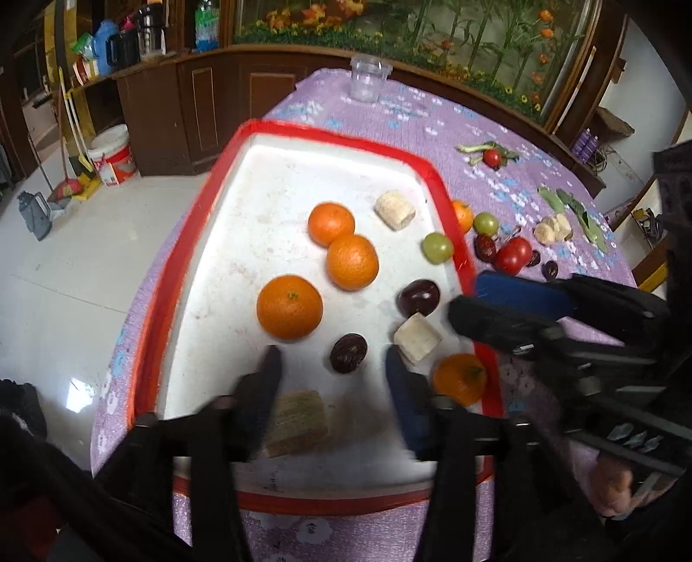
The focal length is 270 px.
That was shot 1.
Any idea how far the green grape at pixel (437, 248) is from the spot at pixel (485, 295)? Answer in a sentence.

From the green grape at pixel (437, 248) to the spot at pixel (485, 295) it is 0.084m.

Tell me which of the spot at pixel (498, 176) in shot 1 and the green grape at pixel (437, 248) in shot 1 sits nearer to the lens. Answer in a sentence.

Comparing the spot at pixel (498, 176) in shot 1 with the green grape at pixel (437, 248) in shot 1, the nearer to the camera is the green grape at pixel (437, 248) in shot 1.

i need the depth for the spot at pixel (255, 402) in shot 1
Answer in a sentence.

The image puts the spot at pixel (255, 402) in shot 1 at a depth of 0.078m.

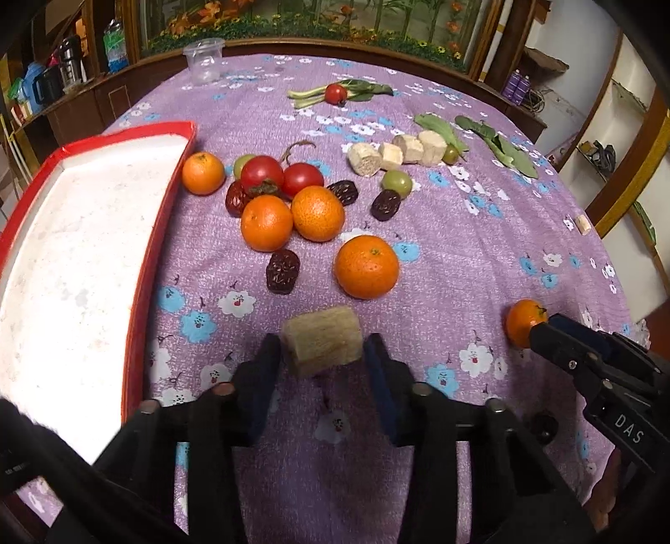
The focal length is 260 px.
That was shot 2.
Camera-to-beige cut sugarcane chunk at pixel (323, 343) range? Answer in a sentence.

Relative to the camera, the beige cut sugarcane chunk at pixel (323, 343) sits at a depth of 0.111m.

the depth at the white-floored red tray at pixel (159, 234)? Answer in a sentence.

The range from the camera to the white-floored red tray at pixel (159, 234) is 0.138m.

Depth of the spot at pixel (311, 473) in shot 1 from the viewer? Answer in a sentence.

The range from the camera to the spot at pixel (311, 473) in shot 1 is 0.117m.

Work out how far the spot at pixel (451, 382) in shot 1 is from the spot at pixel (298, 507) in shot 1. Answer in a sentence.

The distance from the spot at pixel (451, 382) in shot 1 to the spot at pixel (298, 507) in shot 1 is 0.107m.

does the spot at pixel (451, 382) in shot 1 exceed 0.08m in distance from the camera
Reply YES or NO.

YES

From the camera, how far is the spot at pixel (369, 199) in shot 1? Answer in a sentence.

The depth of the spot at pixel (369, 199) in shot 1 is 0.238m.

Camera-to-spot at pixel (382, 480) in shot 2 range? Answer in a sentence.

Along the camera's viewing axis, the spot at pixel (382, 480) in shot 2 is 0.097m out.

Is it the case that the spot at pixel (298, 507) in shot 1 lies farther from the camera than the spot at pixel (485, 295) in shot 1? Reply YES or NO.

NO

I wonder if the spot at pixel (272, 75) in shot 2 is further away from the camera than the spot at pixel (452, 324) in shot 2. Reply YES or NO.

YES

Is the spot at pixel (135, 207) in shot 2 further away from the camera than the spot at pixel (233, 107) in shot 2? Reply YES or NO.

NO

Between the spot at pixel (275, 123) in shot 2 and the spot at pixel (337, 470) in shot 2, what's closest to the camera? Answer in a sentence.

Between the spot at pixel (275, 123) in shot 2 and the spot at pixel (337, 470) in shot 2, the one more in the foreground is the spot at pixel (337, 470) in shot 2.

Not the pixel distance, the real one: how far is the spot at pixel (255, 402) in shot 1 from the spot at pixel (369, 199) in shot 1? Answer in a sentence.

The 3D distance between the spot at pixel (255, 402) in shot 1 and the spot at pixel (369, 199) in shot 1 comes to 0.206m.

